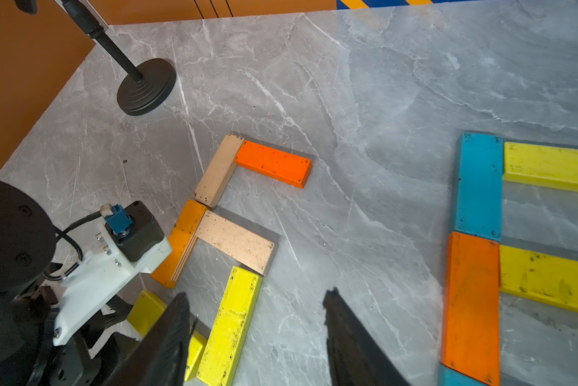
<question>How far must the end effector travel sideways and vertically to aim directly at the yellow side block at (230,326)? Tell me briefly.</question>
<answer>Adjust 1.0 inches left and 5.2 inches down.</answer>
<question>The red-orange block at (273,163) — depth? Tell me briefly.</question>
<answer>Depth: 11.2 inches.</answer>
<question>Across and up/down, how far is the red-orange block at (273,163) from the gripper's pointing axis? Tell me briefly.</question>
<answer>It's 0.6 inches right and 1.5 inches down.</answer>
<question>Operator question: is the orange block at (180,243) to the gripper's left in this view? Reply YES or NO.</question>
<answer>YES.</answer>
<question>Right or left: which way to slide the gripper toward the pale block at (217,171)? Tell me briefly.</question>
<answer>Confirmed: left.</answer>
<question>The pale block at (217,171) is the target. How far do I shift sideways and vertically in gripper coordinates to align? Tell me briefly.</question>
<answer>It's 2.0 inches left and 2.2 inches down.</answer>
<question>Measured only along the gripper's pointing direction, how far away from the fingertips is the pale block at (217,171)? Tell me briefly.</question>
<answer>Approx. 8.1 inches.</answer>
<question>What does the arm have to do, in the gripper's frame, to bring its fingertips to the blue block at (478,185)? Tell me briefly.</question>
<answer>Move 7.2 inches right, 0.8 inches down and 4.7 inches forward.</answer>
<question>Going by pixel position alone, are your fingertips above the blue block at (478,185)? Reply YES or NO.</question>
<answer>NO.</answer>
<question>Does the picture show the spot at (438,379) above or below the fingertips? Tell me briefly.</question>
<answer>The spot at (438,379) appears below the fingertips in the picture.</answer>
